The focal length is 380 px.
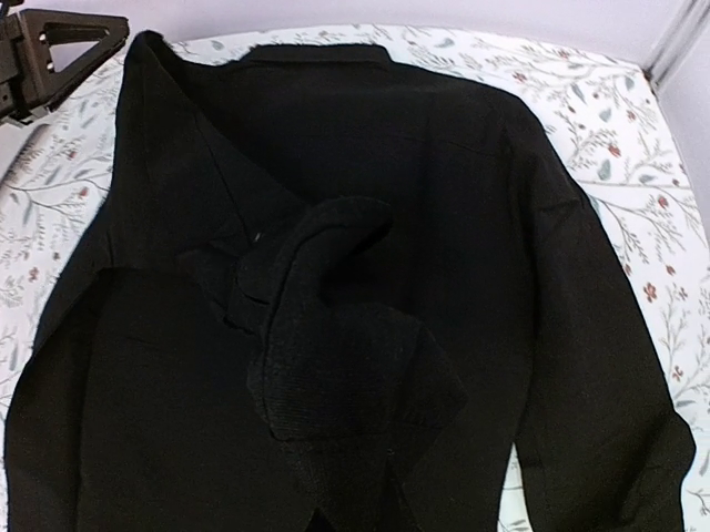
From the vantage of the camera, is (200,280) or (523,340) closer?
(523,340)

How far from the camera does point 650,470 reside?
19.0 centimetres

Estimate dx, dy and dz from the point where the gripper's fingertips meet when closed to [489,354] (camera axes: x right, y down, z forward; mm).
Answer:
(87, 8, 143)

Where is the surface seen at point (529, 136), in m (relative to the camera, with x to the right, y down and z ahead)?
(0.151, -0.111, 0.294)

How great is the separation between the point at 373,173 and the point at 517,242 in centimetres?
12.6

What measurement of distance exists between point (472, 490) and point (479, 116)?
30.4cm

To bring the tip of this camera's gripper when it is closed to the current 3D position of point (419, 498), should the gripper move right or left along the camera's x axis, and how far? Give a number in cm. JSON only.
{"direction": "right", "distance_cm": 4.1}

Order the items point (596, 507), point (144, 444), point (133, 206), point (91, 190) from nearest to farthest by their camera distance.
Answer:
point (596, 507) → point (144, 444) → point (133, 206) → point (91, 190)

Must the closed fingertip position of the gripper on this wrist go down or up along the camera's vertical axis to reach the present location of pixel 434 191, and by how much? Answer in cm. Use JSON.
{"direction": "up", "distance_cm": 11.0}

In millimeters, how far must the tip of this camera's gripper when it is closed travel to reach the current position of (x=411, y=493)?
167

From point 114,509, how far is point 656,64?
2.593ft

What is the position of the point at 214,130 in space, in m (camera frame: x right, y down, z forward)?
(-0.113, -0.107, 0.274)

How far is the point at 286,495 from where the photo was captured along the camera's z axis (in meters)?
0.22

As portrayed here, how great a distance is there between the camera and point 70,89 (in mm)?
181

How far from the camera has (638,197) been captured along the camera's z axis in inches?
11.63

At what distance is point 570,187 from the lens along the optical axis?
0.935 ft

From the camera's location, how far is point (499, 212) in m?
0.28

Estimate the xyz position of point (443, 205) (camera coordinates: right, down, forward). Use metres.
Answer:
(0.067, -0.045, 0.286)

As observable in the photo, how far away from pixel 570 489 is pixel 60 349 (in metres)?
0.42

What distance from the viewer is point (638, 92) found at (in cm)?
34.3

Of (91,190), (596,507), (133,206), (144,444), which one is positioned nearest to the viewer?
(596,507)

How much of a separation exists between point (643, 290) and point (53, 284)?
55.7 centimetres

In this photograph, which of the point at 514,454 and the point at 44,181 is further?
the point at 44,181

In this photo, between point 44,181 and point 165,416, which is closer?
point 165,416

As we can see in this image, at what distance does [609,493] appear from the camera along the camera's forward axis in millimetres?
198

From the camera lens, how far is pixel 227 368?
0.839 feet

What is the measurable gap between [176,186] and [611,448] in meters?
0.39
